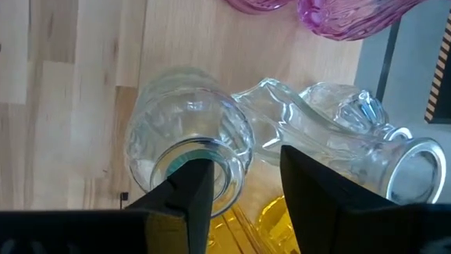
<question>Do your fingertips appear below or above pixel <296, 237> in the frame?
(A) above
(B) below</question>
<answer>(A)</answer>
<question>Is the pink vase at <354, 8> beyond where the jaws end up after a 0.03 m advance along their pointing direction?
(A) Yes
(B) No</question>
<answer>(A)</answer>
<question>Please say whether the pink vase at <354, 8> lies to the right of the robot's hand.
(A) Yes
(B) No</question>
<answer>(A)</answer>
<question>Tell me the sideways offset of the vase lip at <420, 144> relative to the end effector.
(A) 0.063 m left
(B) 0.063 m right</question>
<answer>(B)</answer>
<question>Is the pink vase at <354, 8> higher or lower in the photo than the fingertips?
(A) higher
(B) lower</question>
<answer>(A)</answer>
